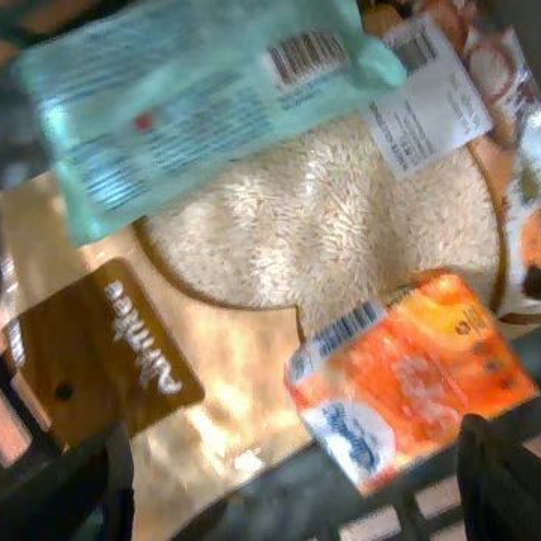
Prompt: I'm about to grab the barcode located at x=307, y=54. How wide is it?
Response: 1.2 centimetres

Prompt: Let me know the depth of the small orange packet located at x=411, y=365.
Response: 16.1 centimetres

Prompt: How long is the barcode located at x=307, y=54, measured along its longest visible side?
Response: 2.3 centimetres

